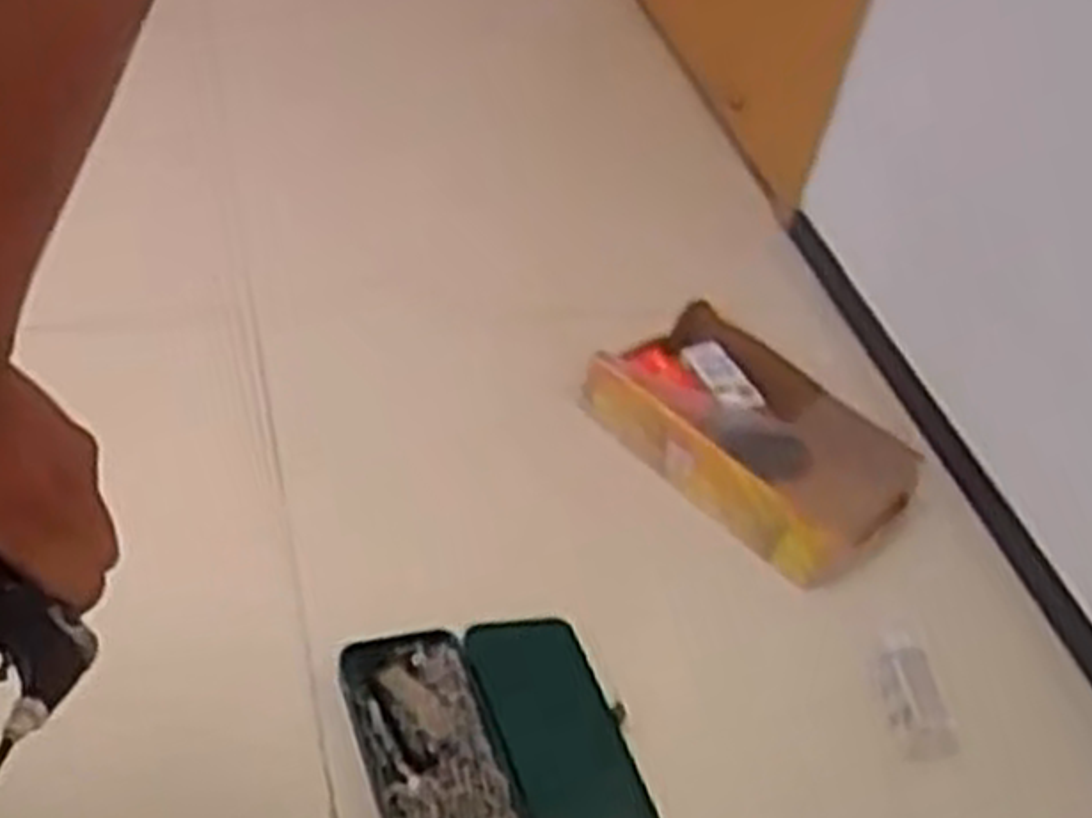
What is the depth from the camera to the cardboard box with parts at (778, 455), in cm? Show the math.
Edges: (603, 351), (864, 557)
Actual size across the view ≈ 37.6 cm
Size in pixels = √((864 - 603)² + (557 - 351)²) = 333 px
Focal length ≈ 1380 px
Depth = focal length · actual size / size in pixels = 1380 · 37.6 / 333 = 155.8 cm
